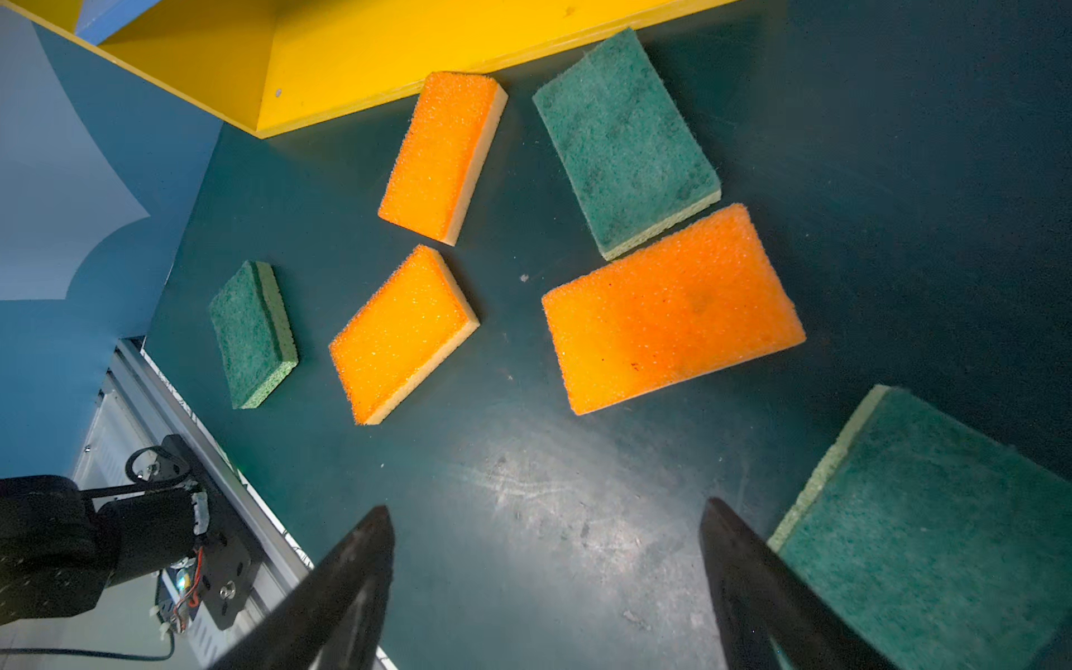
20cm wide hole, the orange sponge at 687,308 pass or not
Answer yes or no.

yes

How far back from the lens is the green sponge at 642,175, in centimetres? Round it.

approx. 21cm

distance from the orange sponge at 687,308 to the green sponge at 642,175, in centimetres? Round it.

approx. 7cm

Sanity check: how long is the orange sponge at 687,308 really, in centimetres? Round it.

approx. 11cm

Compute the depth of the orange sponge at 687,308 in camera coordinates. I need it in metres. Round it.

approx. 0.19m

